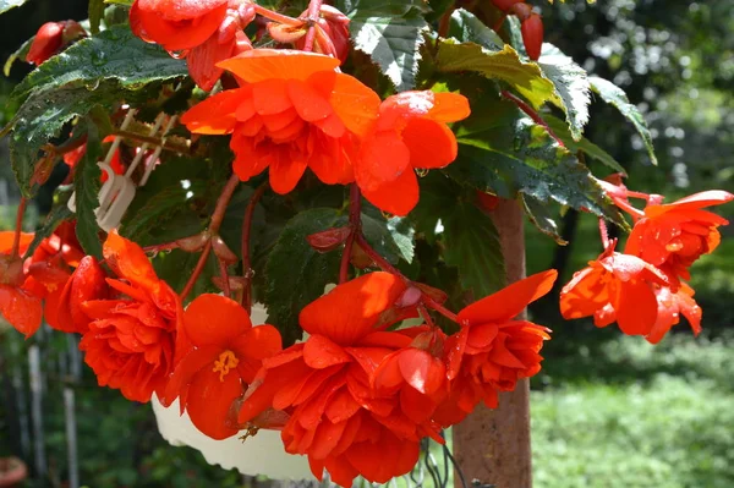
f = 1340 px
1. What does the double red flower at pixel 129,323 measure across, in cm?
7.5 centimetres
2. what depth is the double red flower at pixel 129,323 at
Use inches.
38.6 inches, roughly.
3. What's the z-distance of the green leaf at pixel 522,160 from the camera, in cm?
About 109.8 centimetres from the camera.
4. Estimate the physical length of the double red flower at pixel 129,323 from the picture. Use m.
I'd put the double red flower at pixel 129,323 at 0.126 metres.
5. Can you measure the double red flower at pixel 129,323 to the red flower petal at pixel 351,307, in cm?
My estimate is 16.8 centimetres.
